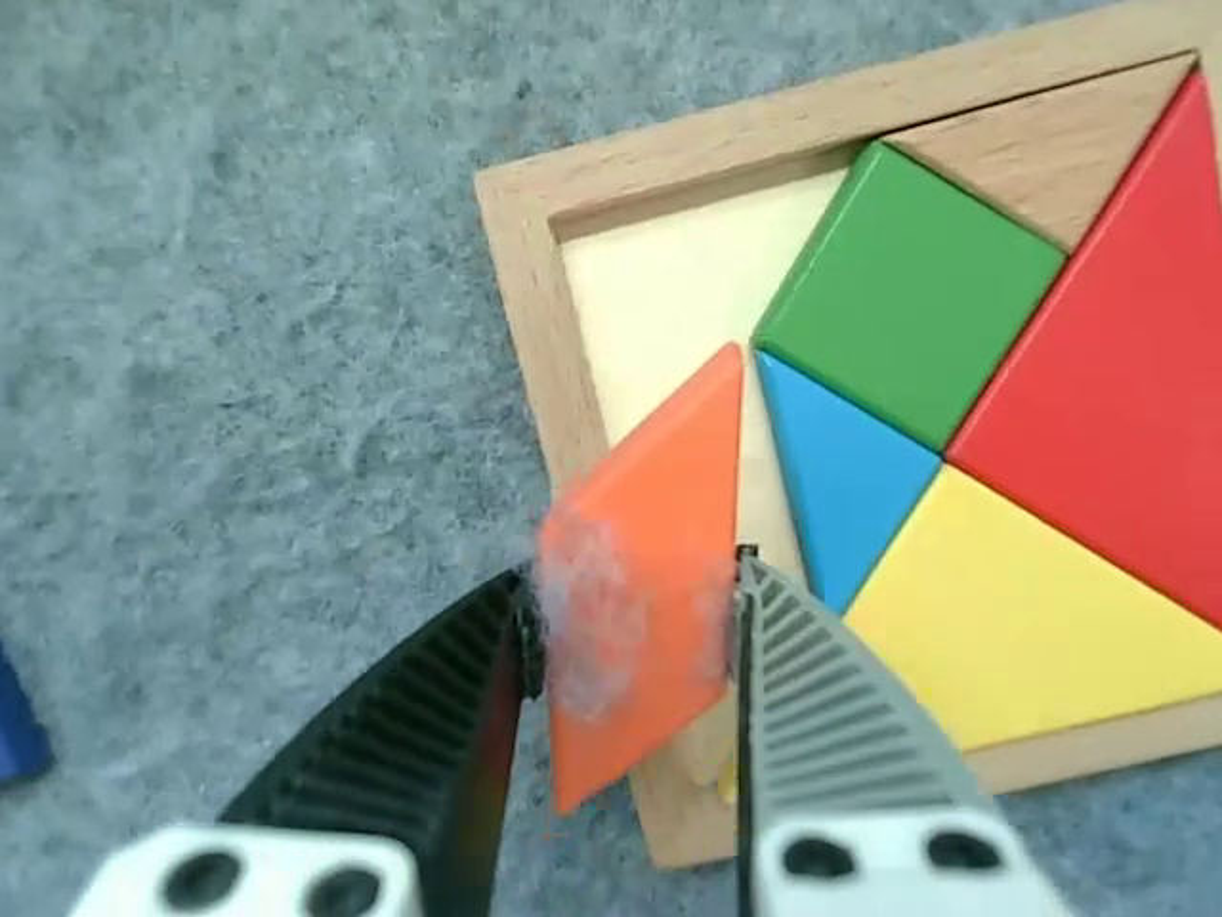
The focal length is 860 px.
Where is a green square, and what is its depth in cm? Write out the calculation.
Position in the image: (907, 289)
Edge pixels: (847, 397), (970, 195)
Apparent size = sqrt((970 - 847)^2 + (397 - 195)^2) = 237 px
Real size ≈ 3.5 cm
Distance from the camera = focal length * real size / apparent size = 860 * 3.5 / 237 = 12.7 cm
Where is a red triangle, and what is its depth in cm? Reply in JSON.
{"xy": [1117, 383], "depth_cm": 13.5}
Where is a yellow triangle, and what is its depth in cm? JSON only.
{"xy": [1012, 612], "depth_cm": 14.0}
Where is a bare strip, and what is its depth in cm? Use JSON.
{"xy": [659, 289], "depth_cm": 14.1}
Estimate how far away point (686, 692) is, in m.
0.122
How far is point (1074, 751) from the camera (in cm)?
14.5
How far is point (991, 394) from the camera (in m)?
0.135
